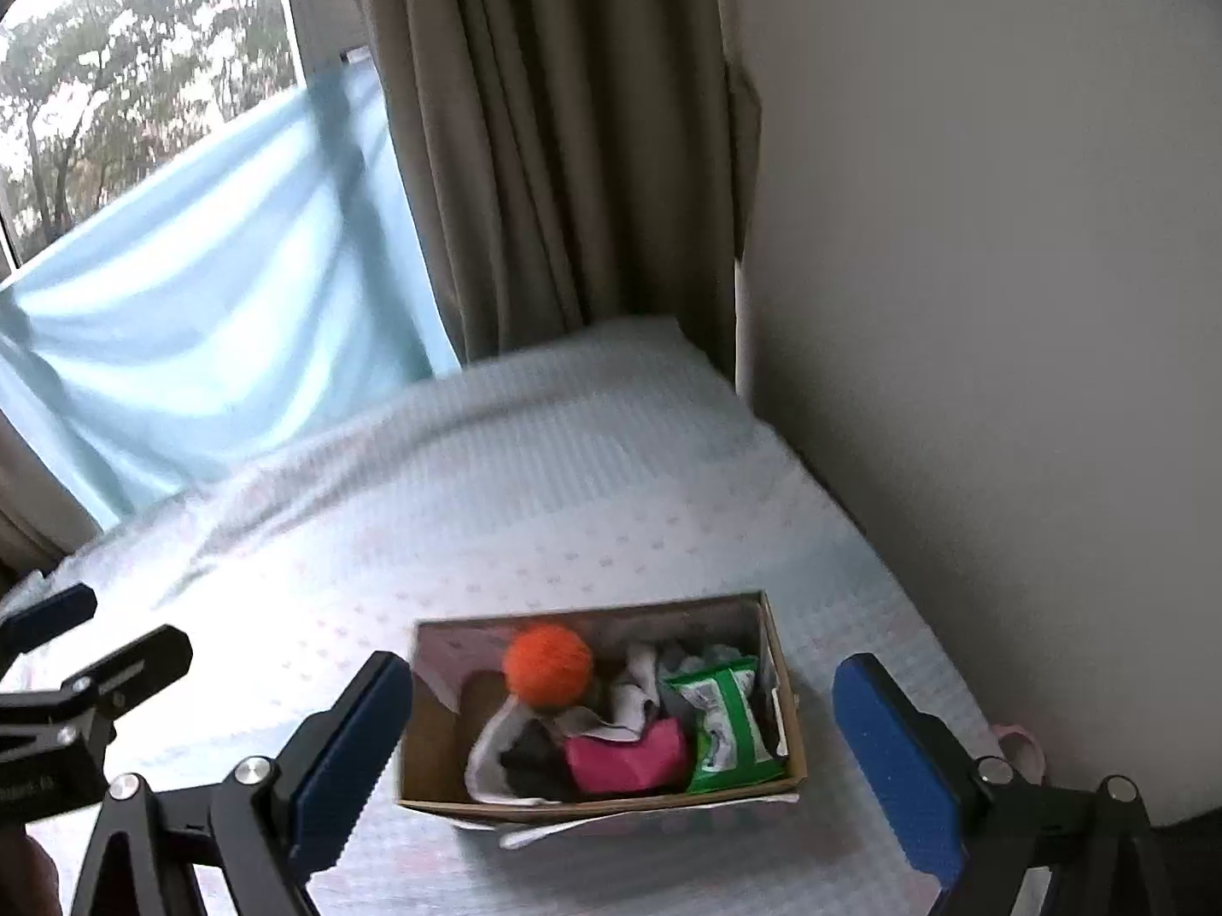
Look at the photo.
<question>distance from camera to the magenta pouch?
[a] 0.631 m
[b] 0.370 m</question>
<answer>b</answer>
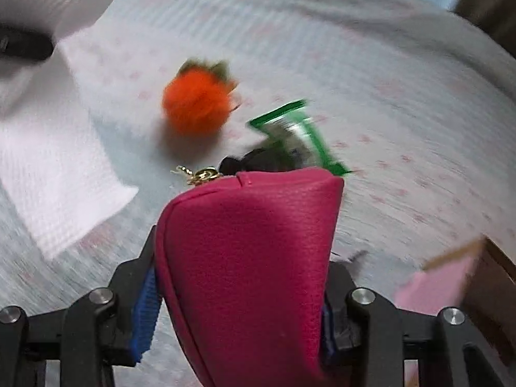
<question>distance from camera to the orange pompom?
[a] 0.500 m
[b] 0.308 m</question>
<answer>b</answer>
